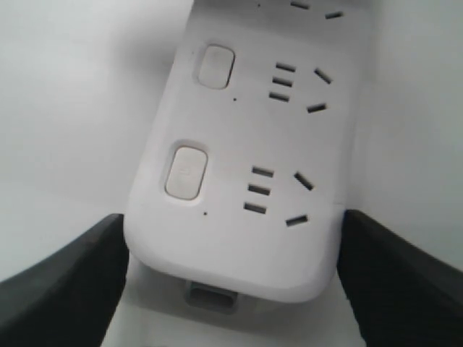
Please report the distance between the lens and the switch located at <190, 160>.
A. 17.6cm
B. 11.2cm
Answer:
B
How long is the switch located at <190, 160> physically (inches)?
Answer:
0.6in
